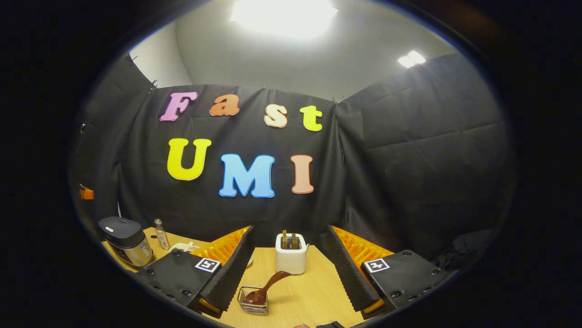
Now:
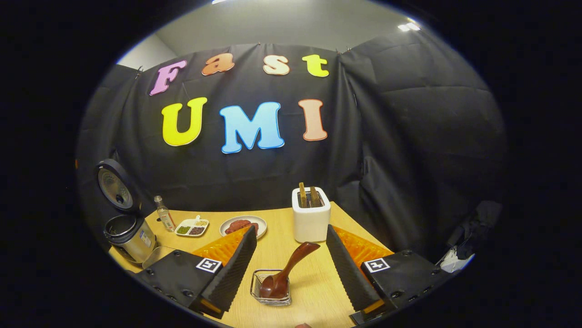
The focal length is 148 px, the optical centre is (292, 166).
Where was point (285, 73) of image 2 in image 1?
[282, 125]
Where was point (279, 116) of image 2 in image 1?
[272, 169]
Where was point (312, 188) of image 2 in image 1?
[293, 235]
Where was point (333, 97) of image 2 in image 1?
[323, 151]
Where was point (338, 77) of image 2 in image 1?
[330, 130]
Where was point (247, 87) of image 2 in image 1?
[248, 136]
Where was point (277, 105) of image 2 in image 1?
[272, 159]
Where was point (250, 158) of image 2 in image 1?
[243, 203]
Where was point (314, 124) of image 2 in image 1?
[302, 178]
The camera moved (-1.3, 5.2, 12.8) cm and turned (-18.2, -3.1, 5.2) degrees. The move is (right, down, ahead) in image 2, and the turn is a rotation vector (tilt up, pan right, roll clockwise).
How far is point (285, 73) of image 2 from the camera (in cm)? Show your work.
Match in image 1: (282, 125)
Lens distortion: too large to triangulate
Estimated depth ≈ 83.6 cm
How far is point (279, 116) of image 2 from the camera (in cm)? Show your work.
Match in image 1: (272, 169)
Lens distortion: too large to triangulate
Estimated depth ≈ 85.8 cm
